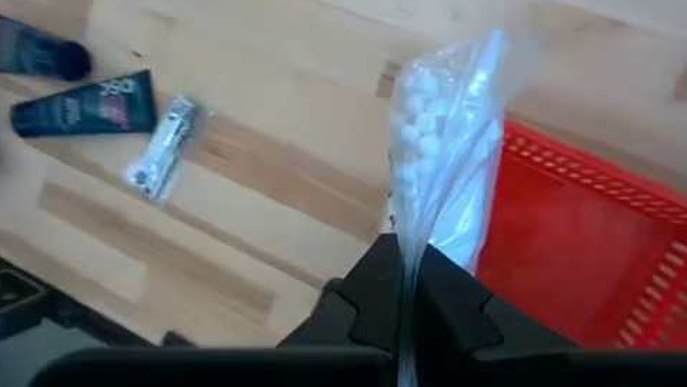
The 3D distance between point (x=166, y=107) and point (x=569, y=319) comes to 0.30 m.
The real-world distance between point (x=512, y=103) and point (x=507, y=4) is approximately 0.06 m.
Between point (x=363, y=280) and point (x=507, y=4), the one that lies farther from the camera is point (x=507, y=4).
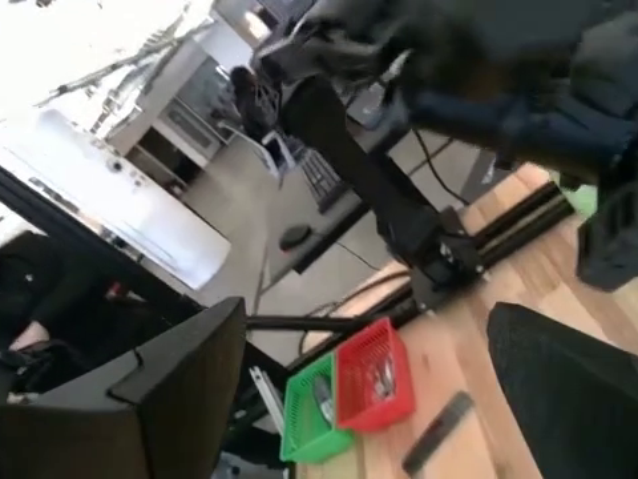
The 3D distance between point (x=48, y=292) and point (x=476, y=99) comes to 1.44 m.
The real-world distance between point (x=25, y=136) and point (x=330, y=25) is approximately 4.14 m.
Between point (x=608, y=361) and point (x=48, y=292), the one that lies farther from the camera is point (x=48, y=292).
